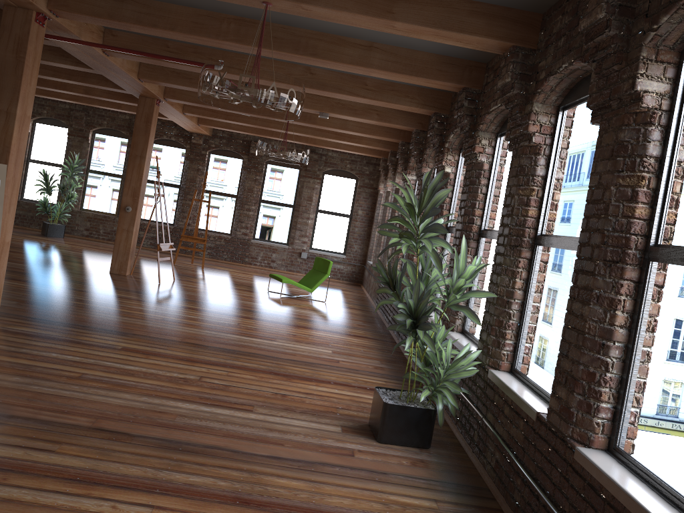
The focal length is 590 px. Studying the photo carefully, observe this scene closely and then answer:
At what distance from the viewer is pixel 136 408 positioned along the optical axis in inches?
168

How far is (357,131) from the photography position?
10289 mm

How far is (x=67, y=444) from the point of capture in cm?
352

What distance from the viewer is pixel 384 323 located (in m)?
9.88

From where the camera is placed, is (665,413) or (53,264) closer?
(665,413)

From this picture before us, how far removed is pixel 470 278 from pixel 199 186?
1175cm

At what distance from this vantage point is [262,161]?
1500 centimetres

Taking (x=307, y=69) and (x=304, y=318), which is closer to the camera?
(x=307, y=69)

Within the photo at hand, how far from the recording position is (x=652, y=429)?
264 cm

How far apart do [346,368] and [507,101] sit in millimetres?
3346

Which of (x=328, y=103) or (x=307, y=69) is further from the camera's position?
(x=328, y=103)

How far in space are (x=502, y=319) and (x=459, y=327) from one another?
143 centimetres

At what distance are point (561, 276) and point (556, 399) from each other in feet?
3.01

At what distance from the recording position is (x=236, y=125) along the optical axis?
43.0ft

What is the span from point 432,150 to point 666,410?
6281mm

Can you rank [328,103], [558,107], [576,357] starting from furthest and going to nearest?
[328,103]
[558,107]
[576,357]

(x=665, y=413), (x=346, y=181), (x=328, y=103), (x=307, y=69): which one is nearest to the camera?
(x=665, y=413)

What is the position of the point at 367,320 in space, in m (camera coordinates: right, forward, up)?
(0.42, 9.93, -1.53)

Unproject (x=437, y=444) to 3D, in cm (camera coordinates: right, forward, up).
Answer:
(75, 461, -168)

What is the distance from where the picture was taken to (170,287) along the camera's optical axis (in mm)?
9780

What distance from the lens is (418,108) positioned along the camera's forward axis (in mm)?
7393

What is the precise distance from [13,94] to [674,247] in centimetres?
576

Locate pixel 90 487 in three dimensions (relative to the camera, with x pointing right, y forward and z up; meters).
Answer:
(-1.31, 3.08, -1.35)
